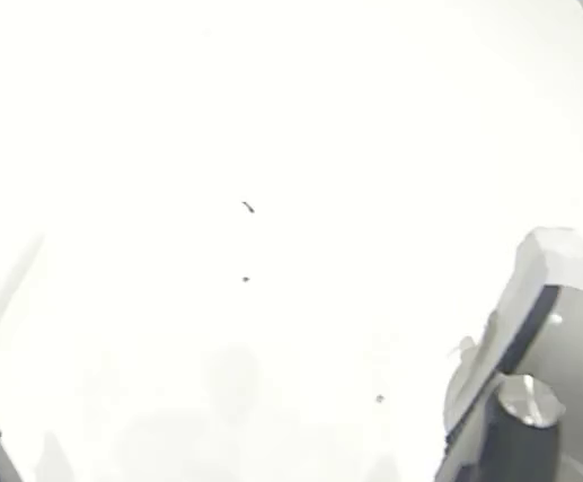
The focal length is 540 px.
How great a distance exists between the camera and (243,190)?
255 mm

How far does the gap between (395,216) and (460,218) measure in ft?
0.109

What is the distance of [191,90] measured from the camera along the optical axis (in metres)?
0.284

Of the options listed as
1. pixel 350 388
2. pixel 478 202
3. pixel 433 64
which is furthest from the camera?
pixel 433 64

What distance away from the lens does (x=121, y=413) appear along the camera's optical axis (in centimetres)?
18.7

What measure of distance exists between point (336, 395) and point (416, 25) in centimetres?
25.1

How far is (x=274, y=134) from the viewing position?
27.9 cm

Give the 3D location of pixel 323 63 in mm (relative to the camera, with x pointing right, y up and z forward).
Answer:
(19, 103, 317)

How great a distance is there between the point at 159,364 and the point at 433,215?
5.92 inches

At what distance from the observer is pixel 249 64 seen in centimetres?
30.5

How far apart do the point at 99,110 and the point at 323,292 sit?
0.143 metres

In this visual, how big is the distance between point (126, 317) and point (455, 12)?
11.81 inches

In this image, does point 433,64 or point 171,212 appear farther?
point 433,64

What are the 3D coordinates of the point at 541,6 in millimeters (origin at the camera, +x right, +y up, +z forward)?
(173, 163, 400)

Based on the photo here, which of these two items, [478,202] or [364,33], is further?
[364,33]

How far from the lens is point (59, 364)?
190 millimetres

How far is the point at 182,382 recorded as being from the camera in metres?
0.199

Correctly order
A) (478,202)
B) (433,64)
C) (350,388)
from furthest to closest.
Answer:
(433,64) > (478,202) > (350,388)

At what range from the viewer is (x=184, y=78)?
28.8cm

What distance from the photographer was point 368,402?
0.704 ft

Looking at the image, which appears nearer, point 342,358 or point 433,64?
point 342,358

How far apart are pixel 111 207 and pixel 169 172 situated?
3.4 centimetres

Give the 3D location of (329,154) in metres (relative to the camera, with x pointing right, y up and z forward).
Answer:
(0.020, 0.045, 0.280)
